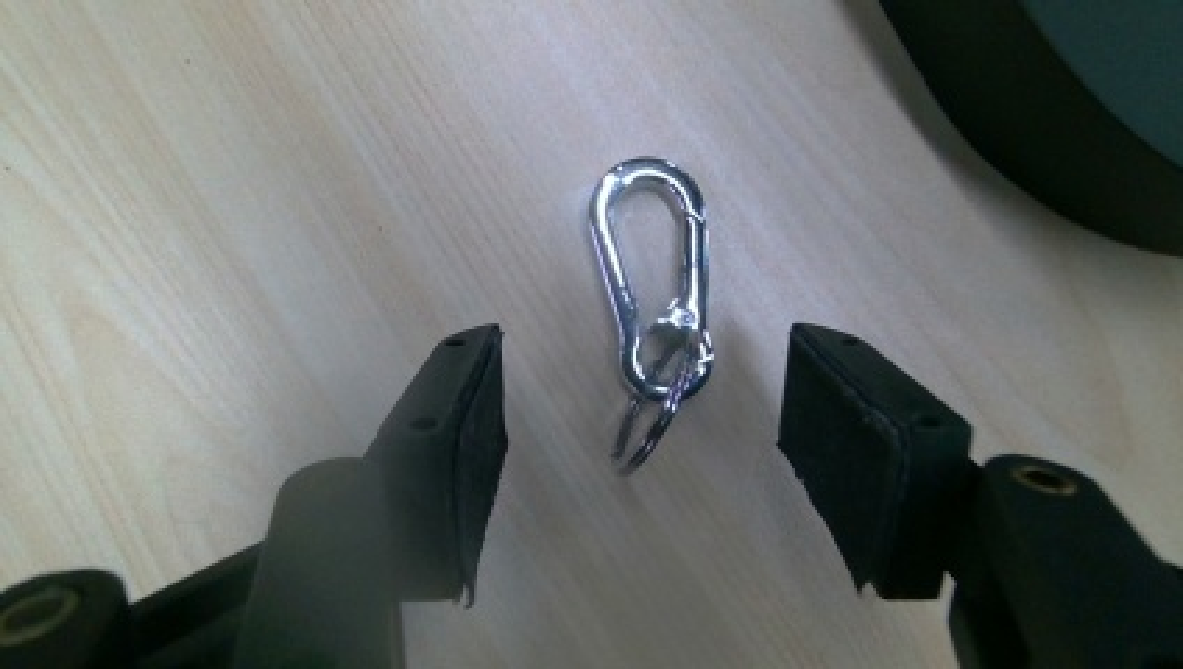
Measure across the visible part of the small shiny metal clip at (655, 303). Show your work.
True size ≈ 5.5 cm
Endpoints: (642, 159), (667, 425)
Size in the image = √((667 - 642)² + (425 - 159)²) = 267 px
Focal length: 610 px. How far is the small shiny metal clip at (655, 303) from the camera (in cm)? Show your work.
Depth = focal length · true size / size in the image = 610 · 5.5 / 267 = 12.6 cm
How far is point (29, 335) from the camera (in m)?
0.127
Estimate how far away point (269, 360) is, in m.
0.127
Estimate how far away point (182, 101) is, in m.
0.126
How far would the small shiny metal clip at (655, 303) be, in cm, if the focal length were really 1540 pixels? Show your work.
Depth = focal length · true size / size in the image = 1540 · 5.5 / 267 = 31.7 cm
